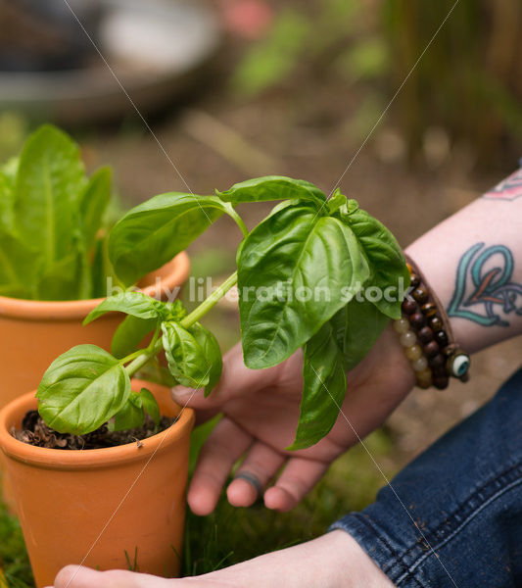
**Pick the nearer of the green leaf located at x=295, y=281 and the beaded bracelet located at x=429, y=336.
A) the green leaf
B) the beaded bracelet**
A)

**Camera distance of the basil plant located at x=275, y=303?
A) 210.6 cm
B) 99.9 cm
C) 47.4 cm**
C)

**Please give distance of the green leaf located at x=295, y=281 from the beaded bracelet located at x=429, y=336.
A) 13.3 cm
B) 1.6 cm
C) 6.6 cm
D) 3.3 cm**
A)

**How far does the green leaf located at x=295, y=281 extend at its longest?
A) 7.6 cm
B) 4.5 cm**
A)

